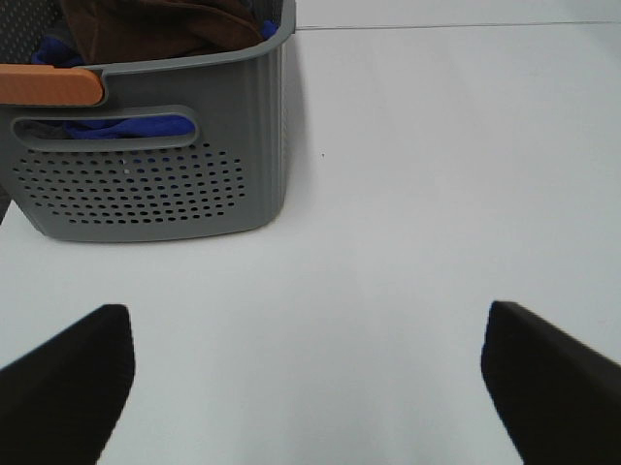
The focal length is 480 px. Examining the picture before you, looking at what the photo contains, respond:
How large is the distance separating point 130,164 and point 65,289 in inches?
5.45

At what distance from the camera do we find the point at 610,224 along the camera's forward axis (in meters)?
0.463

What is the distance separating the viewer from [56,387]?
0.086 meters

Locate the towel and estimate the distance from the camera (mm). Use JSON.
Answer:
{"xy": [147, 23], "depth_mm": 481}

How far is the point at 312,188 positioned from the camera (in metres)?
0.495

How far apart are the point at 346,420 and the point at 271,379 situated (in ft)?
0.208

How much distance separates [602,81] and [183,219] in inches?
21.52

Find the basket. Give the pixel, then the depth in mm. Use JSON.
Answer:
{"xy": [244, 145], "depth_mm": 365}

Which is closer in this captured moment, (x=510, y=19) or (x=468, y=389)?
(x=468, y=389)

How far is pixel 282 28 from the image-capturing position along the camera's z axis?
0.311 metres

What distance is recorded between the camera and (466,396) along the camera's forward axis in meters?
0.356

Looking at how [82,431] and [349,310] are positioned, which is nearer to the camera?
[82,431]

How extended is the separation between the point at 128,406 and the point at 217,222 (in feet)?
0.532

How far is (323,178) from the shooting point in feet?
1.654

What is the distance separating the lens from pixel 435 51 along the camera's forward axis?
26.09 inches

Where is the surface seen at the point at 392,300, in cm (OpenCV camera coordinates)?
(7.1, 7.6, 40.9)

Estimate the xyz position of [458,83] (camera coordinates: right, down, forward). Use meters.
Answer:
(0.191, -0.163, 0.614)

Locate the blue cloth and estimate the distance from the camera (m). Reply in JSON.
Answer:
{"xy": [147, 127], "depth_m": 0.344}

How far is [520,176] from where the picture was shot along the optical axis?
505 mm

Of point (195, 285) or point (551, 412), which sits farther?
point (195, 285)
